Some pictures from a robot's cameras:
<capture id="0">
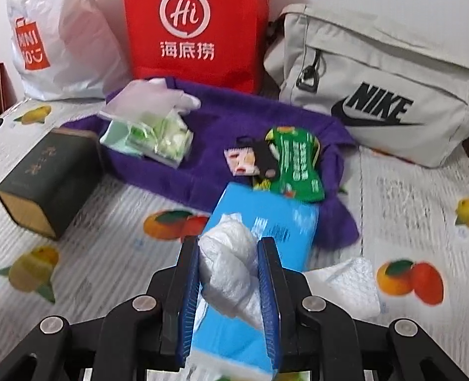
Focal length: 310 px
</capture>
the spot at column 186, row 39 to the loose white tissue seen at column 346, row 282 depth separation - 0.325 metres
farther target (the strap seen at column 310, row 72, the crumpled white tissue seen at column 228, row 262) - the strap
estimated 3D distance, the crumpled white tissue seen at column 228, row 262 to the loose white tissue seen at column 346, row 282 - 0.055 metres
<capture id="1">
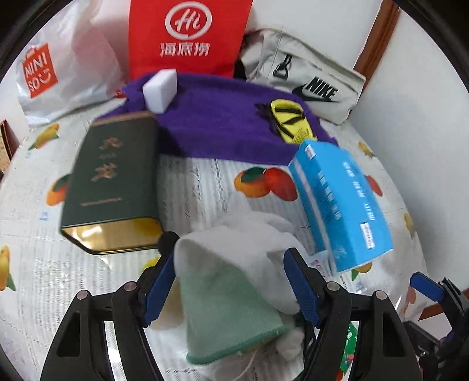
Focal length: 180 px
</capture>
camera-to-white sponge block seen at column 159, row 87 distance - 0.203 metres
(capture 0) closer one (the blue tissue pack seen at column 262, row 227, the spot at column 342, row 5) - the blue tissue pack seen at column 262, row 227
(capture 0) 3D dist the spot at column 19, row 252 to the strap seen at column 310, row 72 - 0.450 metres
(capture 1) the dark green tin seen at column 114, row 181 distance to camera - 0.104 metres
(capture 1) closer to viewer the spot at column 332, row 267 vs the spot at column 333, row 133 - the spot at column 332, row 267
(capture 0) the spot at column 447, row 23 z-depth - 0.413 metres
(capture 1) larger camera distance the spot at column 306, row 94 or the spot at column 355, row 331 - the spot at column 306, row 94
